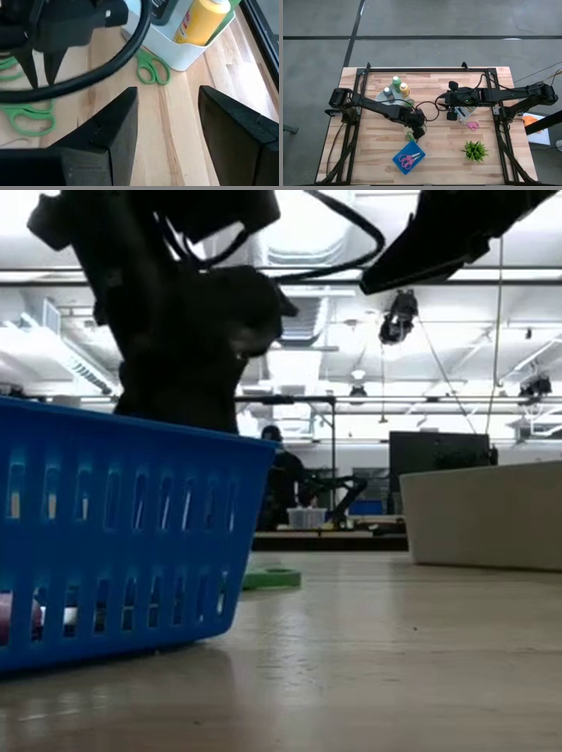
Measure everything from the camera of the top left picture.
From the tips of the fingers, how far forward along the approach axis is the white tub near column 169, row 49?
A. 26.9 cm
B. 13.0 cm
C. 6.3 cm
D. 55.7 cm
A
